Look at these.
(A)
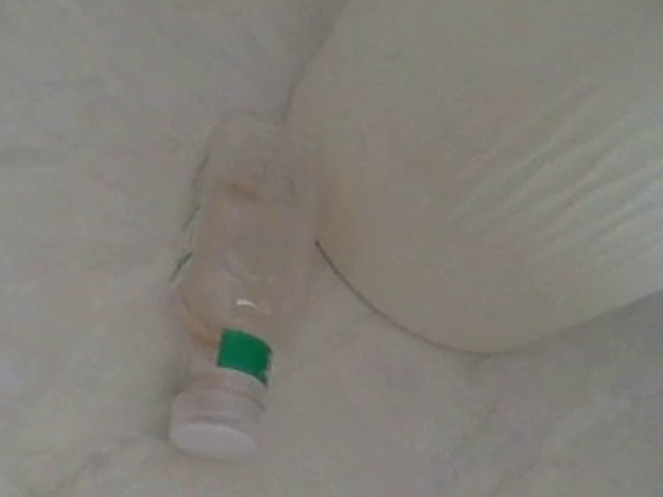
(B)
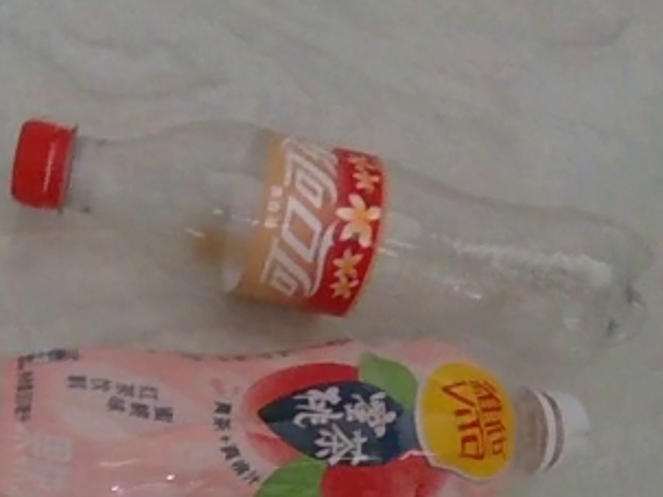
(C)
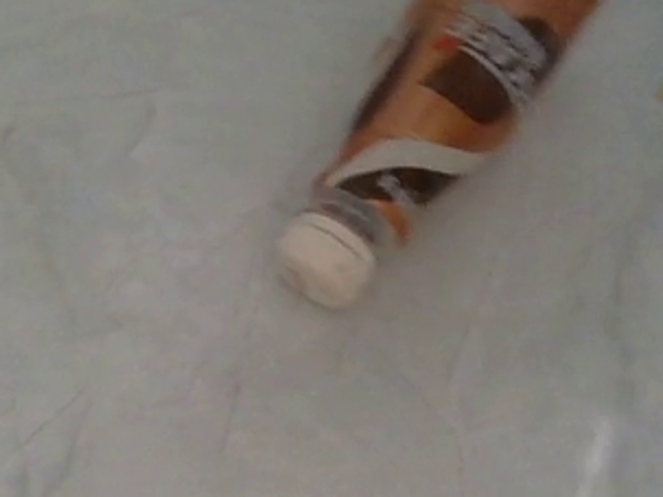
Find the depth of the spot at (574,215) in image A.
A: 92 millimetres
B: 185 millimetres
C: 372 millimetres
C
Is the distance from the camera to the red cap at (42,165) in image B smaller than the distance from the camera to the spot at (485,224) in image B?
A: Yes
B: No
A
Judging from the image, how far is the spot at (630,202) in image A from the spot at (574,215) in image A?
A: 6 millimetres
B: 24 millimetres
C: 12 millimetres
B
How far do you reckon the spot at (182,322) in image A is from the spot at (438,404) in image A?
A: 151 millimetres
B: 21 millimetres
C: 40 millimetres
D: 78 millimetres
A
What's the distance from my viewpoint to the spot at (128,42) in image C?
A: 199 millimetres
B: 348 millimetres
B
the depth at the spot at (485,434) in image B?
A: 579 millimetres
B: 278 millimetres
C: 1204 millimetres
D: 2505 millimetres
B
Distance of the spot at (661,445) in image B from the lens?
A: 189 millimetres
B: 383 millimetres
B
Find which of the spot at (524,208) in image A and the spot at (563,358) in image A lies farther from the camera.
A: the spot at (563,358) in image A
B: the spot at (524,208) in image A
A
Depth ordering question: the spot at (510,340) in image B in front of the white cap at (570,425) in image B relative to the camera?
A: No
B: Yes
A
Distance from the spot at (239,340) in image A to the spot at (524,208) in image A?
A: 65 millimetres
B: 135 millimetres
B
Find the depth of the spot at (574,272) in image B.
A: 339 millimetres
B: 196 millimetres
A
